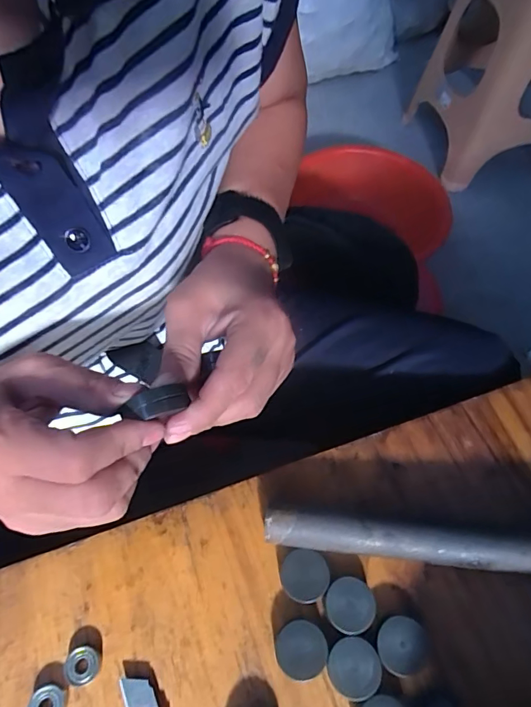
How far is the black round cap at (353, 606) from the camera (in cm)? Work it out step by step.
Endpoints: (350, 576), (350, 636)
True size ≈ 4.0 cm
Apparent size = 636 - 576 = 60 px
Focal length ≈ 440 px
Distance from the camera = focal length × true size / apparent size = 440 × 4.0 / 60 = 29.3 cm
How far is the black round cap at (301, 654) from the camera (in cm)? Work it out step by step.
Endpoints: (301, 619), (301, 681)
True size ≈ 4.0 cm
Apparent size = 681 - 619 = 62 px
Distance from the camera = focal length × true size / apparent size = 440 × 4.0 / 62 = 28.4 cm
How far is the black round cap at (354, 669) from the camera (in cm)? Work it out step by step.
Endpoints: (354, 636), (354, 702)
True size ≈ 4.2 cm
Apparent size = 702 - 636 = 66 px
Distance from the camera = focal length × true size / apparent size = 440 × 4.2 / 66 = 28.0 cm
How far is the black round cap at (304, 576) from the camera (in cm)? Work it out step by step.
Endpoints: (304, 549), (304, 604)
True size ≈ 3.8 cm
Apparent size = 604 - 549 = 55 px
Distance from the camera = focal length × true size / apparent size = 440 × 3.8 / 55 = 30.4 cm
